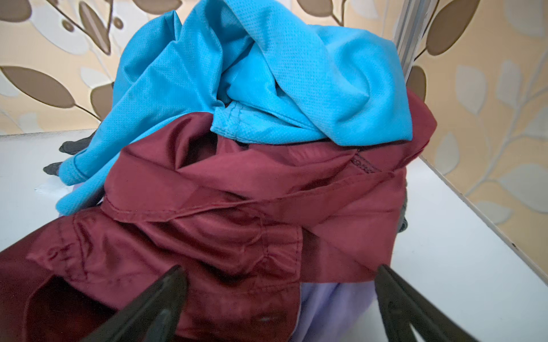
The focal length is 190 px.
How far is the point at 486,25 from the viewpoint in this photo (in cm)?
26.7

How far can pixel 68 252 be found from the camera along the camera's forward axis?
101mm

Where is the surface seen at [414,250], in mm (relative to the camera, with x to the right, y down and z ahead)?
(146, 85, 207)

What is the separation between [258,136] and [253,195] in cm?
3.7

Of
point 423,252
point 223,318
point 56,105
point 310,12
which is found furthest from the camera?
point 56,105

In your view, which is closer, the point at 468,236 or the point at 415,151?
the point at 415,151

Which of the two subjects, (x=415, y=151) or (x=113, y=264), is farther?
(x=415, y=151)

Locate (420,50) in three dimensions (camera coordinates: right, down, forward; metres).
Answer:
(0.283, -0.218, 0.382)

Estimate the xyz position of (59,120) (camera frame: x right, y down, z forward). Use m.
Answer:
(-0.500, -0.100, 0.439)

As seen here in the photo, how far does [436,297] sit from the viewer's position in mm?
174

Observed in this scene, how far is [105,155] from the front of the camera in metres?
0.14

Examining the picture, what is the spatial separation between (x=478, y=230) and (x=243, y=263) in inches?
10.91

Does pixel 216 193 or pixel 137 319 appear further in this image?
pixel 216 193

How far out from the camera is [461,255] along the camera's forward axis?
7.94 inches

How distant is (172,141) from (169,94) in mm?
41

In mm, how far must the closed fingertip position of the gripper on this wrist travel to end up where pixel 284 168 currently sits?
53

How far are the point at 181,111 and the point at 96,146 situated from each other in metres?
0.07

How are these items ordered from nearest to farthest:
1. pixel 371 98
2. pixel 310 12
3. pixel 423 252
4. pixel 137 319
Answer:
pixel 137 319
pixel 371 98
pixel 423 252
pixel 310 12

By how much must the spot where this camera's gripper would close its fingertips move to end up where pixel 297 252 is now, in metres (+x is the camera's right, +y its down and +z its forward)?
(0.012, -0.005, 0.014)

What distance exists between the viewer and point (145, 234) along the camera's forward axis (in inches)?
4.31

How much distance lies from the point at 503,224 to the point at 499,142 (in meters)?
0.10

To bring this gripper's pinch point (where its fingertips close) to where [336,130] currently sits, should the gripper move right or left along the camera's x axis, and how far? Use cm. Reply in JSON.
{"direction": "right", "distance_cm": 3.7}

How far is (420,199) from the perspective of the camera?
258 mm

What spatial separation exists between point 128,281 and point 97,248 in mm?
24

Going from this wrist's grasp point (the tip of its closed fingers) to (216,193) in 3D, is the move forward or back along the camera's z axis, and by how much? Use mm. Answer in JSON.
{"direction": "forward", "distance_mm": 21}

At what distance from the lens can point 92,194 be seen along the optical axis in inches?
4.78

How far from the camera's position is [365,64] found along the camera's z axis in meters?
0.13
